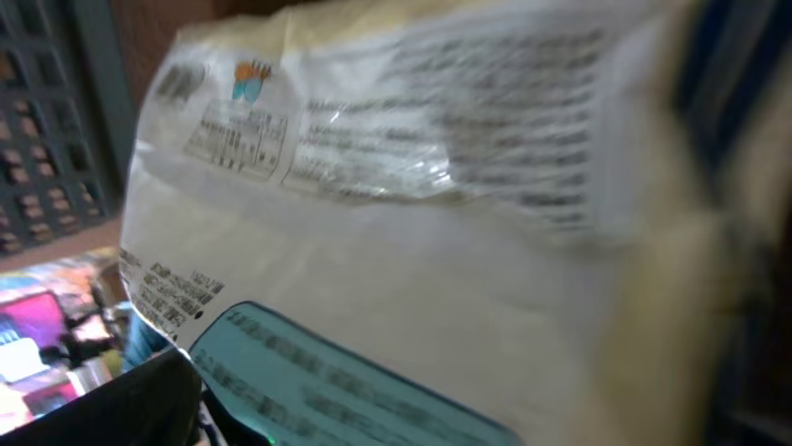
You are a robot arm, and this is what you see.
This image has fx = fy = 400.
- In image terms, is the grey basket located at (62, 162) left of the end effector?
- yep
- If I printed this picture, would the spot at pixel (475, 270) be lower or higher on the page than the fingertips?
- higher
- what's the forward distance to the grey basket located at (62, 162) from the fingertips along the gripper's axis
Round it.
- 26 centimetres
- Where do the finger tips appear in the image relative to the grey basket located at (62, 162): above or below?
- below
